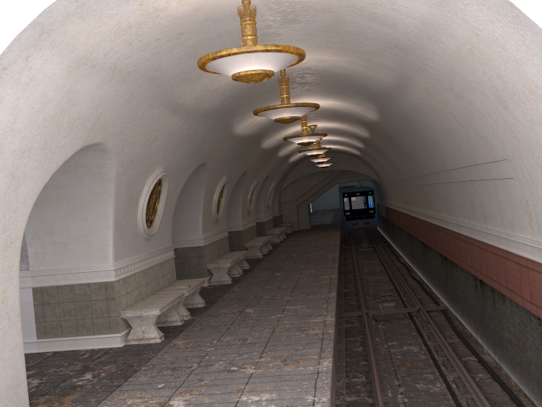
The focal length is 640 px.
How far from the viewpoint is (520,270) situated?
8110 millimetres

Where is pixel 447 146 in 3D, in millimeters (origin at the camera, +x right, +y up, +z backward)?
(2929, 948, -10577)

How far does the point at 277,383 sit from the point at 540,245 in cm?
329

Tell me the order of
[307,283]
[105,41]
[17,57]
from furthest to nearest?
1. [307,283]
2. [105,41]
3. [17,57]

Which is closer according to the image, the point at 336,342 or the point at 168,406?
the point at 168,406

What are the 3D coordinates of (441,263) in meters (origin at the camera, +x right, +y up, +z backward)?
(4.21, -1.49, -15.76)

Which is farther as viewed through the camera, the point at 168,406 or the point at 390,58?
the point at 390,58

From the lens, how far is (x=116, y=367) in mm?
8171

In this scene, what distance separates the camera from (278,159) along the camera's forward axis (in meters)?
25.1

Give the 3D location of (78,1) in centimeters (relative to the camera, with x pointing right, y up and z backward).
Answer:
(-154, 162, -513)

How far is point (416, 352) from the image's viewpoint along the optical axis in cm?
1189

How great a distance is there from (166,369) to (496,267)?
4984 mm

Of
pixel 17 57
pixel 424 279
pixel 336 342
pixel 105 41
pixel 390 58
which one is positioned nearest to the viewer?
pixel 17 57

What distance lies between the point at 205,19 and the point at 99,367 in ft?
15.0

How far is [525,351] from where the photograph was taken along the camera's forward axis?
340 inches

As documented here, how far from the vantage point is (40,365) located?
869cm

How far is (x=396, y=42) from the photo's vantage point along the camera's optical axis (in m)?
7.36

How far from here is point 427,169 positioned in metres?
14.3

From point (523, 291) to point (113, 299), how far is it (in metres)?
5.68

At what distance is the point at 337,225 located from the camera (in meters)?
36.8

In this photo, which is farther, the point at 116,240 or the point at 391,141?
the point at 391,141

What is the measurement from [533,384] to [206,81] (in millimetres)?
6122

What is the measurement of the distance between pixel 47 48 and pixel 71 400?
147 inches
